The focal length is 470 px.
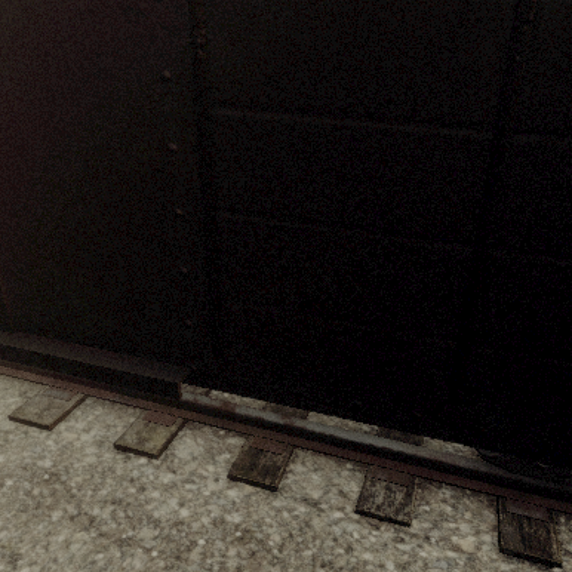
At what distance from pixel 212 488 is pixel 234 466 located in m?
0.21

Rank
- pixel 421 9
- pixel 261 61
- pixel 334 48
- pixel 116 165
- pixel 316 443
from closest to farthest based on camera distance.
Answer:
pixel 421 9
pixel 334 48
pixel 261 61
pixel 116 165
pixel 316 443

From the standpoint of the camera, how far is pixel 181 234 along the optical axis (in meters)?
2.56

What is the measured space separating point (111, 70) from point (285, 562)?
3.13m

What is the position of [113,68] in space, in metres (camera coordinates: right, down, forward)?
(-0.80, -1.03, 2.26)

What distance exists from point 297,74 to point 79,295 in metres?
1.90

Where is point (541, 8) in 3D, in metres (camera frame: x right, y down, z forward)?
(0.93, -1.01, 1.54)

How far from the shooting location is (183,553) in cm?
349

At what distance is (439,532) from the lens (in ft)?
11.0

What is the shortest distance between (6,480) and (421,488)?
10.3 ft

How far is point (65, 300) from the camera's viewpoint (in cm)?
308

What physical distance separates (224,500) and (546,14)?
3.58 meters

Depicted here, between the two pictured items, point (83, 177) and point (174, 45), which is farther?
point (83, 177)

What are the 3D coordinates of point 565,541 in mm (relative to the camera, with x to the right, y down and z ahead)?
(1945, 1750, 3239)

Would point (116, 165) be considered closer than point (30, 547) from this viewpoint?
Yes

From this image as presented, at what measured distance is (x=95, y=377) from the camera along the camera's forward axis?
10.1 feet

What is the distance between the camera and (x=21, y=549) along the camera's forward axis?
3.62 meters

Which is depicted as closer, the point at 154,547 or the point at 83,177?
the point at 83,177

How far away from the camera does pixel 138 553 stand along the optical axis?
11.6ft

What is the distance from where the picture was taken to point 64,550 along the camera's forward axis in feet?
11.8

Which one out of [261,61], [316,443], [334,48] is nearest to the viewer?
[334,48]

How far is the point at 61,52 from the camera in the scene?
7.61 ft

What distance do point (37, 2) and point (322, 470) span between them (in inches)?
138
